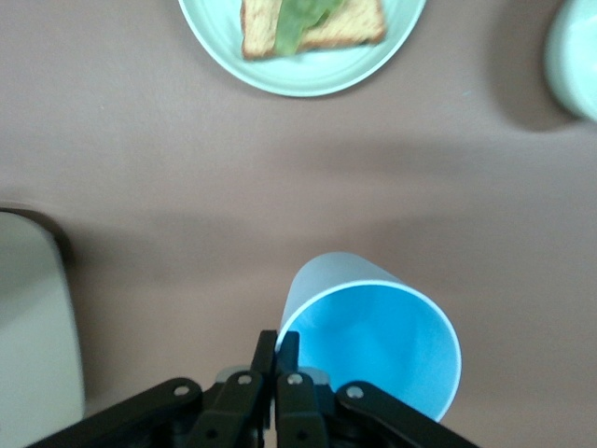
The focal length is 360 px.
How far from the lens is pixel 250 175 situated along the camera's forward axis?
337 millimetres

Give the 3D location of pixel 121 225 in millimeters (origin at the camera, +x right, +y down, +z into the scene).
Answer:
(-173, -3, 347)

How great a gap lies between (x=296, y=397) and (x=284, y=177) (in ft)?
0.82

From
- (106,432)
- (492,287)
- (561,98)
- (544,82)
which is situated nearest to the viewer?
(106,432)

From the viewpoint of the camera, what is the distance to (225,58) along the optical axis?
0.957 feet

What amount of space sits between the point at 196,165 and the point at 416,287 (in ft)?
0.82

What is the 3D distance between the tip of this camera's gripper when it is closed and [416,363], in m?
0.07

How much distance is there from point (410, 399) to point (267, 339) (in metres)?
0.07

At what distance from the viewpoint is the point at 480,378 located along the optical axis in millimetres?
403

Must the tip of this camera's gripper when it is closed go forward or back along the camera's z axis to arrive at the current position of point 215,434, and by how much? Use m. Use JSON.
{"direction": "back", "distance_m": 0.079}

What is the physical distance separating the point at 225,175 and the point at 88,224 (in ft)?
0.47

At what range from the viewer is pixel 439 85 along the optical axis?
31.9cm

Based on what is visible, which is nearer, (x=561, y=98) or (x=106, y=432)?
(x=106, y=432)

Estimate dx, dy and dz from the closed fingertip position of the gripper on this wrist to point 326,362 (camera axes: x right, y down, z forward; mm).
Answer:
(24, 15, 42)

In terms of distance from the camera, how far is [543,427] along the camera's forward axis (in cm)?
42.3

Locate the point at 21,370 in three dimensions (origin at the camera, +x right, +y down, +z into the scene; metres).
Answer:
(-0.223, 0.113, 0.286)

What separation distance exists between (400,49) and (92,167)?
29.6 centimetres

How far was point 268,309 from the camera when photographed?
374 millimetres

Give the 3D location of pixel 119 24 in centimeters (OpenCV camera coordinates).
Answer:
(-15.2, -17.0, 30.0)

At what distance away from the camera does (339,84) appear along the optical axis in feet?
0.98

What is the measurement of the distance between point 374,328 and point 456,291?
193 millimetres

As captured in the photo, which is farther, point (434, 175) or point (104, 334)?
point (104, 334)

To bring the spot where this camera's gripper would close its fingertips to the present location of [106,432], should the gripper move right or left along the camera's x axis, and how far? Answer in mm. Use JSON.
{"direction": "left", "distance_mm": 39}

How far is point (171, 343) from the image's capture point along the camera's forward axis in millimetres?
383

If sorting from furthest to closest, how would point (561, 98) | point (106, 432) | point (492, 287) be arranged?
point (492, 287)
point (561, 98)
point (106, 432)

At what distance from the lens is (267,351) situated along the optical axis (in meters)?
0.14

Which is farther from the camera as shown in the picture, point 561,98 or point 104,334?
point 104,334
